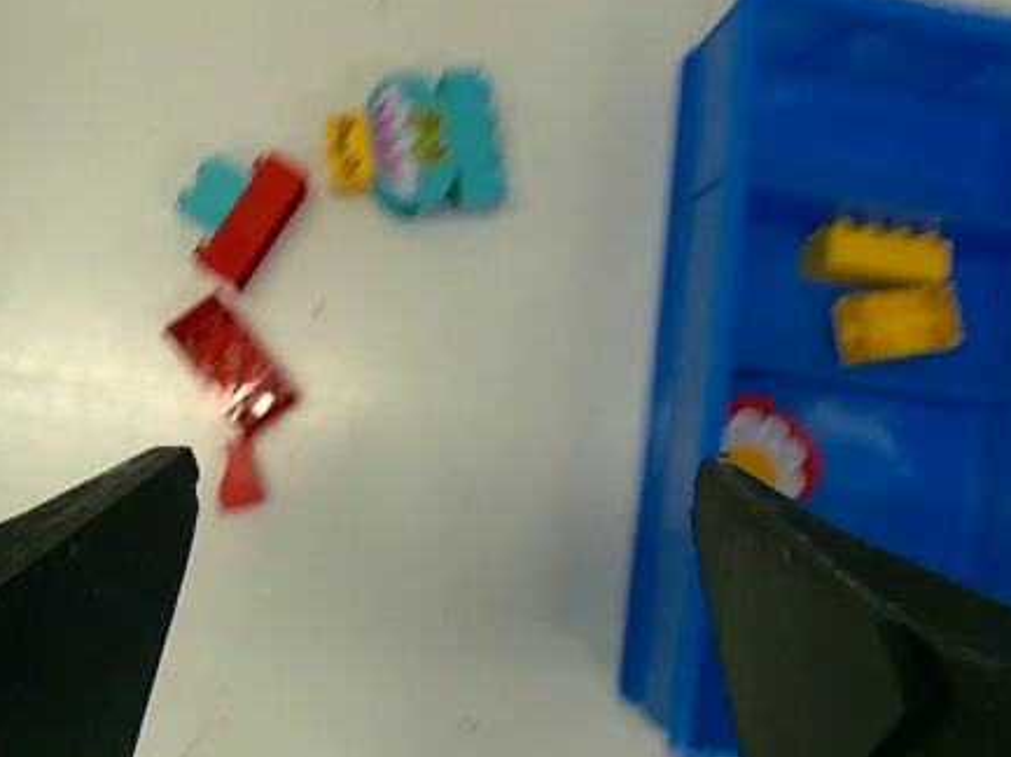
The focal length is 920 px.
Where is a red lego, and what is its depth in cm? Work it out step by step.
Position in the image: (272, 199)
Endpoints: (217, 272), (291, 162)
Size in pixels = sqrt((291 - 217)^2 + (272 - 162)^2) = 133 px
Physical size ≈ 6.0 cm
Distance from the camera = focal length * physical size / size in pixels = 920 * 6.0 / 133 = 41.5 cm
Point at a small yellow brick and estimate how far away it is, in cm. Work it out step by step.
Position in the image: (841, 253)
Endpoints: (806, 247), (951, 257)
Size in pixels = sqrt((951 - 806)^2 + (257 - 247)^2) = 145 px
Physical size ≈ 7.1 cm
Distance from the camera = focal length * physical size / size in pixels = 920 * 7.1 / 145 = 45.0 cm
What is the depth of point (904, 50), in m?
0.444
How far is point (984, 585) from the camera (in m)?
0.466
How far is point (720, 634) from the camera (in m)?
0.132
